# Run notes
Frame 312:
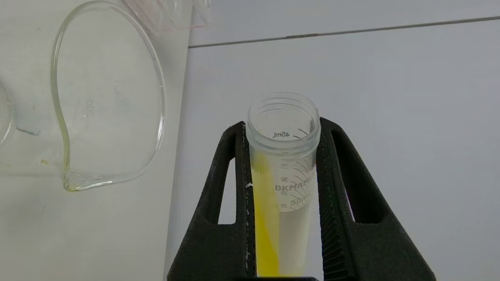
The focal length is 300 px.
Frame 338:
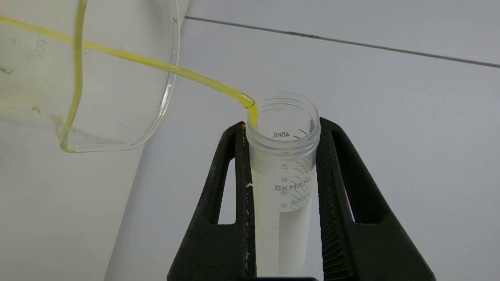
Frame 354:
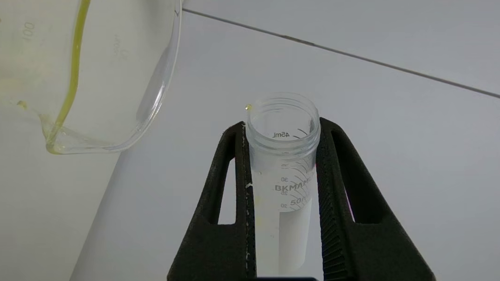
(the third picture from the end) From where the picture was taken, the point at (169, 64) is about 0.41 m away.
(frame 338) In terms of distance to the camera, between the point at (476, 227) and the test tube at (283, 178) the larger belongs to the point at (476, 227).
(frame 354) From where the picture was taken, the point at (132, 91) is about 0.35 m away.
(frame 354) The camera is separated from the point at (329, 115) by 0.40 m.
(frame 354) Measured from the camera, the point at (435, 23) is 0.44 m away.
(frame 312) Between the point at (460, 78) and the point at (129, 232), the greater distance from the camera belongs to the point at (460, 78).
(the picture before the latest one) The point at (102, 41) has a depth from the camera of 0.26 m.
